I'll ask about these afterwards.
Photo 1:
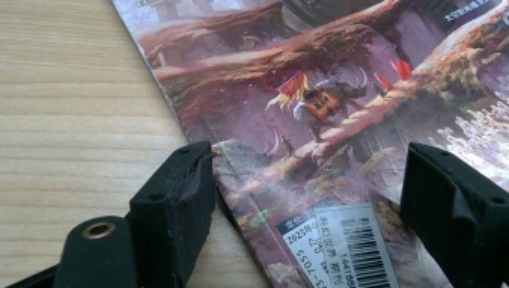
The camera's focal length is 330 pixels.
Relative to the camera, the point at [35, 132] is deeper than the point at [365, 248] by 3.2 cm.
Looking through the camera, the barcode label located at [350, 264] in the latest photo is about 9.9 cm away.
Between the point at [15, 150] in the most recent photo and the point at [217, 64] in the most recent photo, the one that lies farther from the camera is the point at [217, 64] in the most recent photo.
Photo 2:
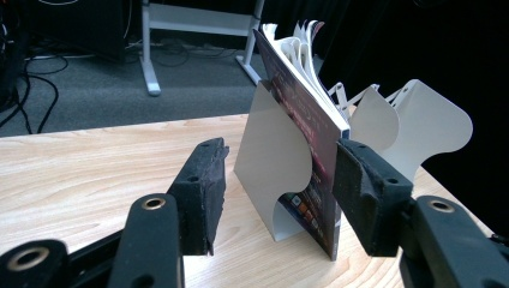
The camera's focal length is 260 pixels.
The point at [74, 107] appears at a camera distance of 133.0 cm.
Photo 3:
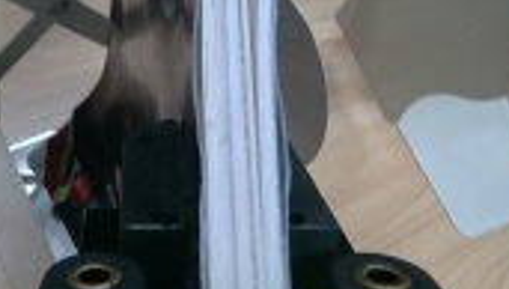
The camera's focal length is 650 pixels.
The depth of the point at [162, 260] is 8.1 cm.
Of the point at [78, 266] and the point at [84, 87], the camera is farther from the point at [84, 87].
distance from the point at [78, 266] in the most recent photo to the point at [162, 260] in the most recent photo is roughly 1.1 cm
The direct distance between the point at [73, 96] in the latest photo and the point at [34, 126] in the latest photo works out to 2.8 cm.
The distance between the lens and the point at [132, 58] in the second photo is 180.6 cm.
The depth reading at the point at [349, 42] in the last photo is 40.3 cm.
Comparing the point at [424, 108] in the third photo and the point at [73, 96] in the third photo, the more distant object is the point at [424, 108] in the third photo.
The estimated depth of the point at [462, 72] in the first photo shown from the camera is 14.4 cm.
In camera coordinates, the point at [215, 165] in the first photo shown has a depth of 11.5 cm.
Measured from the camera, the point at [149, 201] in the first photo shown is 6.7 cm away.
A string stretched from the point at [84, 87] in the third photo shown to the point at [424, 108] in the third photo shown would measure 20.9 cm.
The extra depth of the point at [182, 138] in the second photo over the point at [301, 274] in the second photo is 12.2 cm.
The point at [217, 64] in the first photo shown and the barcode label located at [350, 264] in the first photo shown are 9.4 cm apart.
